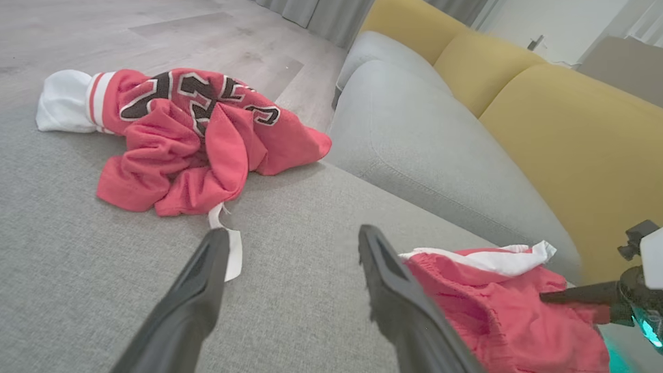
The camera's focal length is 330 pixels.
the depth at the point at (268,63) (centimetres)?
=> From where the picture was taken, the point at (268,63) is about 197.1 cm away.
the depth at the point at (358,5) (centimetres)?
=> From where the picture was taken, the point at (358,5) is about 341.8 cm away.
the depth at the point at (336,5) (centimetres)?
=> From where the picture was taken, the point at (336,5) is about 342.3 cm away.
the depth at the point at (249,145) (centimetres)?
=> From where the picture was taken, the point at (249,145) is about 28.2 cm away.
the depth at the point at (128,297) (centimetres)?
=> From where the picture was taken, the point at (128,297) is about 17.5 cm away.
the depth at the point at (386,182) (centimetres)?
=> From where the picture was taken, the point at (386,182) is about 65.3 cm away.
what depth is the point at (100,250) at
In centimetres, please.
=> From the lens, the point at (100,250) is about 18.8 cm away.
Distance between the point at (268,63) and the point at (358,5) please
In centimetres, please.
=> From the point at (268,63) to the point at (358,5) it is 189.7 cm.
